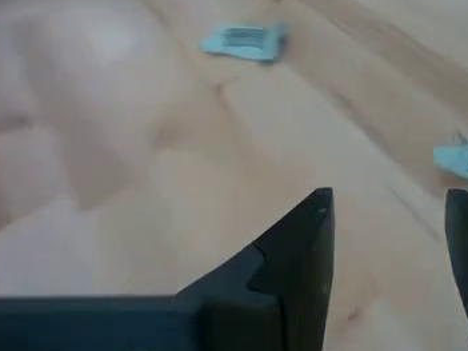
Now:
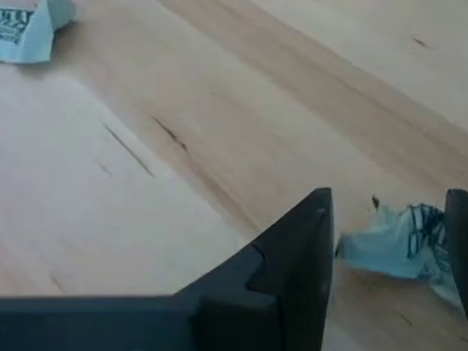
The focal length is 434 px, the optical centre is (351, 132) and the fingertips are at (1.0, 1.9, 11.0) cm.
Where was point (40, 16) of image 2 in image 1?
[272, 33]
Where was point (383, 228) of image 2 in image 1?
[457, 150]
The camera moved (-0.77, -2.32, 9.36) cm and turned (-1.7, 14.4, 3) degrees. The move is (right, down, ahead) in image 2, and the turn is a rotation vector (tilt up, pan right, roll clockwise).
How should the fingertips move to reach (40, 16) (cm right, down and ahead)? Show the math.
In image 1: (272, 33)
Lens distortion: small
With the camera's turn undone = (272, 33) rotated by (1.7, -14.4, -3) degrees = (144, 18)
Shift in x = 144 - 40 = 104 px
Pixels from centre = 144 - 351 = -207 px
Depth = (focal length * move right - pixels from centre * move ahead) / shift = (434 * (-0.77) - (-207) * 9.36) / 104 = (-334.18 - (-1937.52)) / 104 = 1603.34 / 104 = 15.4 cm
Right of the camera ≈ -11.2 cm
Down from the camera ≈ -4.2 cm
Offset = (right, down, depth) - fingertips = (-11.2, -4.2, 15.4) - (1.0, 1.9, 11.0) = (-12.2, -6.1, 4.4) cm
Would the fingertips close on that exact spot? no
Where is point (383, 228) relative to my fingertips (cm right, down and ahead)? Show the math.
In image 1: (457, 150)
Lens distortion: small
With the camera's turn undone = (457, 150) rotated by (1.7, -14.4, -3) degrees = (346, 134)
Shift in y = 134 - 228 = -94 px
Pixels from centre = 134 - 132 = 2 px
Depth = (focal length * move down - pixels from centre * move ahead) / shift = (434 * (-2.32) - 2 * 9.36) / (-94) = (-1006.88 - 18.72) / (-94) = -1025.6 / (-94) = 10.9 cm
Right of the camera = (x - centre x) * depth / focal length = (383 - 351) * 10.9 / 434 = 0.8 cm
Down from the camera = (y - centre y) * depth / focal length = (228 - 132) * 10.9 / 434 = 2.4 cm
Offset = (right, down, depth) - fingertips = (0.8, 2.4, 10.9) - (1.0, 1.9, 11.0) = (-0.2, 0.5, -0.1) cm
Would the fingertips close on that exact spot? yes
